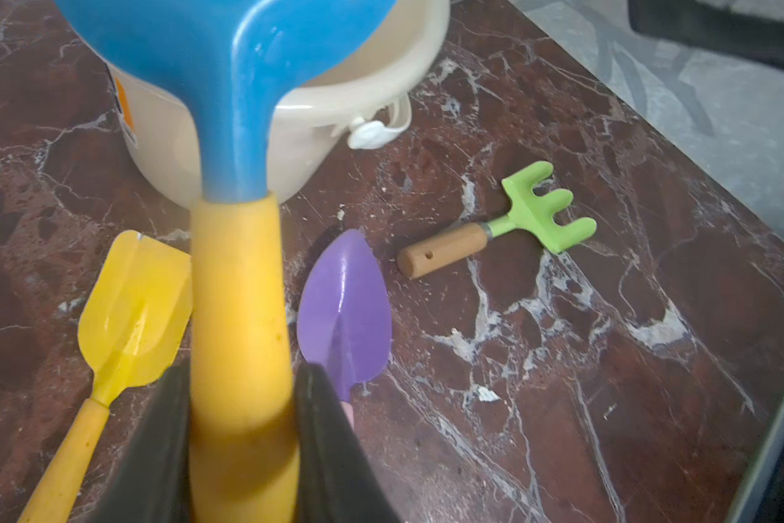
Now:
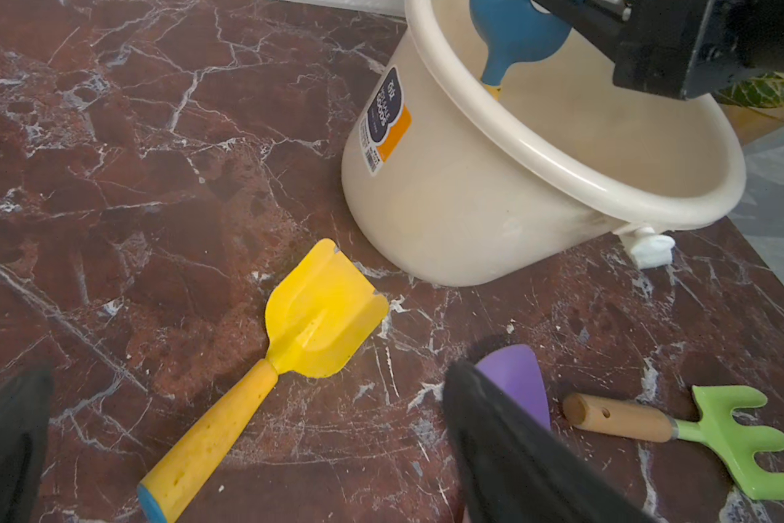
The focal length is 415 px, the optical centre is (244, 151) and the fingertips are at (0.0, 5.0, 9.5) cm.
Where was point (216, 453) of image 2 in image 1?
[57, 521]
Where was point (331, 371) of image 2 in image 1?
[168, 363]
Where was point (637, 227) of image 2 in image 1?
[346, 123]
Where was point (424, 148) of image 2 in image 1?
[152, 121]
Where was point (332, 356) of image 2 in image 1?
[165, 347]
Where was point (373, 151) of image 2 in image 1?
[126, 126]
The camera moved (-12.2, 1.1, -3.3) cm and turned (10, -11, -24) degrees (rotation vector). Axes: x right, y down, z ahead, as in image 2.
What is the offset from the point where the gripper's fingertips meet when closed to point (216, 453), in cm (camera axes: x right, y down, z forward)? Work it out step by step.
Same point in image 1: (57, 521)
Lens distortion: small
With the camera's turn undone = (57, 521) rotated by (-10, 11, 24) degrees = (-30, 515)
Parallax in x = -30 - 216 = -246 px
Pixels from centre = -30 - 244 = -274 px
Depth = (focal length * move right - pixels from centre * move ahead) / parallax = (415 * (-12.2) - (-274) * (-3.3)) / (-246) = (-5063 - 904.2) / (-246) = -5967.2 / (-246) = 24.3 cm
Right of the camera ~ -1.6 cm
Down from the camera ~ 16.6 cm
Offset = (right, down, depth) - fingertips = (-1.6, 16.6, 24.3) - (0.0, 5.0, 9.5) = (-1.6, 11.6, 14.8) cm
Between the fingers? no
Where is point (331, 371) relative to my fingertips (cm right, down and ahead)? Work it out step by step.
Same point in image 1: (168, 363)
Lens distortion: small
With the camera's turn undone = (168, 363) rotated by (-10, 11, 24) degrees = (143, 413)
Parallax in x = 143 - 331 = -188 px
Pixels from centre = 143 - 244 = -101 px
Depth = (focal length * move right - pixels from centre * move ahead) / parallax = (415 * (-12.2) - (-101) * (-3.3)) / (-188) = (-5063 - 333.3) / (-188) = -5396.3 / (-188) = 28.7 cm
Right of the camera ~ 6.0 cm
Down from the camera ~ 14.3 cm
Offset = (right, down, depth) - fingertips = (6.0, 14.3, 28.7) - (0.0, 5.0, 9.5) = (6.0, 9.3, 19.2) cm
Between the fingers? no
